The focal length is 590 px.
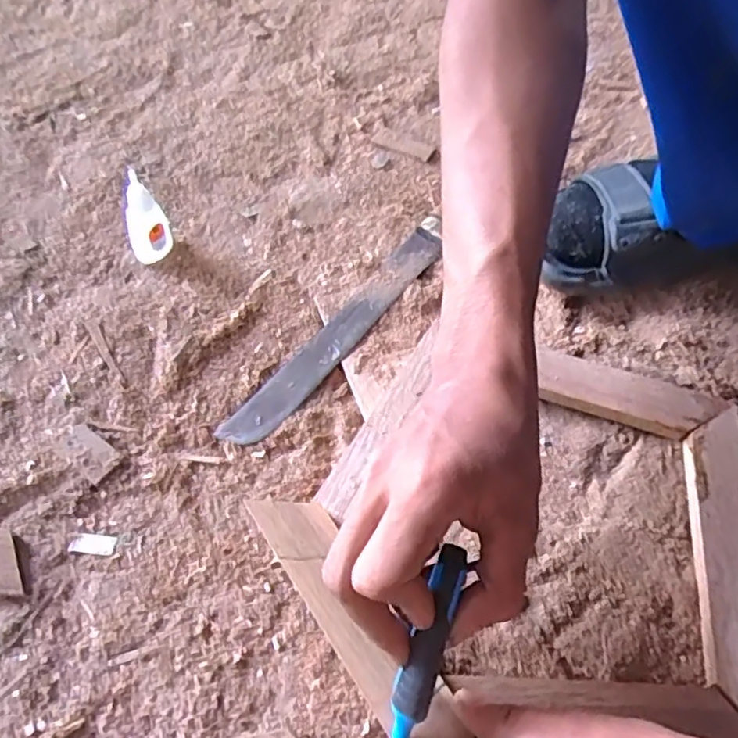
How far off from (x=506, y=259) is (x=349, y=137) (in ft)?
1.147

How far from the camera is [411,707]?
10.33 inches

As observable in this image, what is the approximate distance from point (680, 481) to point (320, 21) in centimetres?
63.2

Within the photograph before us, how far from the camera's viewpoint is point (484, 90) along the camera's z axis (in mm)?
303

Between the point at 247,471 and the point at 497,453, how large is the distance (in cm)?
19.1

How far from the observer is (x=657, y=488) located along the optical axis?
0.390 metres

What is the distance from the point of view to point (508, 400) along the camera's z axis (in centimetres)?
27.5

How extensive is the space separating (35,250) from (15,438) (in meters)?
0.185

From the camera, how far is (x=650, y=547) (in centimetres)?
36.6

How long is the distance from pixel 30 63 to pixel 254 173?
32.3cm

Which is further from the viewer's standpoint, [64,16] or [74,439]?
[64,16]

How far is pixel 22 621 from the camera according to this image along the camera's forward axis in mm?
331

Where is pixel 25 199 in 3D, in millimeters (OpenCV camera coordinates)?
(-312, -154, 534)

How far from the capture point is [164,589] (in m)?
0.342

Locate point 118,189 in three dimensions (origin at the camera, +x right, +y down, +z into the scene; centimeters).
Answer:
(-22.9, -16.4, 53.7)

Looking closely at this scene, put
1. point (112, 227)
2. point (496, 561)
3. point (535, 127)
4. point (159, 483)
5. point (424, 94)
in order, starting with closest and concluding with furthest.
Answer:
point (496, 561)
point (535, 127)
point (159, 483)
point (112, 227)
point (424, 94)

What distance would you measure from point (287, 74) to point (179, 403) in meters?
0.416

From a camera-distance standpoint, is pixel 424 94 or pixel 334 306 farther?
pixel 424 94

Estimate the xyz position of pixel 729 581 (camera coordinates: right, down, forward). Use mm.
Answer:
(209, 123, 341)

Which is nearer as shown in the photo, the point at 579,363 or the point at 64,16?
the point at 579,363

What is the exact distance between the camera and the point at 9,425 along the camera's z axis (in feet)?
1.308

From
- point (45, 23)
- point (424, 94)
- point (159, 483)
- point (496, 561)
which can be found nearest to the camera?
point (496, 561)

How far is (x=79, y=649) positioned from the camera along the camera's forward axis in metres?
0.322
